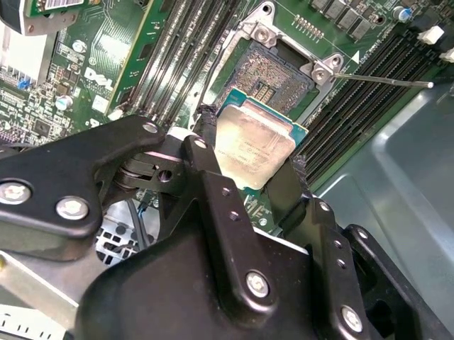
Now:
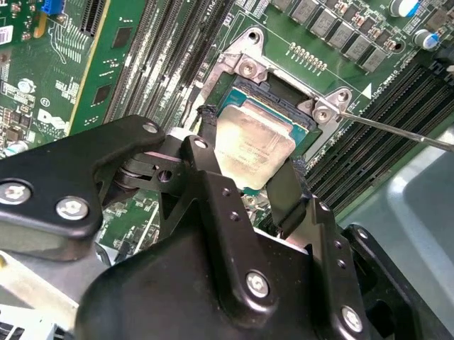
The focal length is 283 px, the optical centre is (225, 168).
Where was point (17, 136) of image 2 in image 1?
[66, 90]
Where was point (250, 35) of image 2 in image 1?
[264, 8]
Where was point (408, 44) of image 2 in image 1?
[388, 18]
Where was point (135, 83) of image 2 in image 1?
[170, 45]
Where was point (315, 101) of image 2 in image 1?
[314, 64]
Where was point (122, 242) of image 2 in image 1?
[144, 193]
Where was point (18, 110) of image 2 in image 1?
[68, 68]
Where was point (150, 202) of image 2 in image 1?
hidden
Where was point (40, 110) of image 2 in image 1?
[87, 68]
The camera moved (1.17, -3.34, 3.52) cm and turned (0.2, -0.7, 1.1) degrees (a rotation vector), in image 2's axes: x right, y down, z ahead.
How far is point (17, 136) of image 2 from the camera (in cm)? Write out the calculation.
Match in image 1: (66, 90)
Lens distortion: small
Without the rotation = (66, 90) rotated by (-0.2, 0.7, -1.1) degrees = (69, 95)
Shift in x = 69 - 17 = 52 px
Pixels from centre = 69 - 225 = -156 px
Depth = (focal length × move right - pixels from centre × move ahead) / shift = (283 × 1.17 - (-156) × 3.52) / 52 = (331.11 - (-549.12)) / 52 = 880.23 / 52 = 16.9 cm
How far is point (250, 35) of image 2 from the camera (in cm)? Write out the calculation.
Match in image 1: (264, 8)
Lens distortion: small
Without the rotation = (264, 8) rotated by (-0.2, 0.7, -1.1) degrees = (264, 8)
Shift in y = 8 - 35 = -27 px
Pixels from centre = 8 - 168 = -160 px
Depth = (focal length × move down - pixels from centre × move ahead) / shift = (283 × (-3.34) - (-160) × 3.52) / (-27) = (-945.22 - (-563.2)) / (-27) = -382.02 / (-27) = 14.1 cm
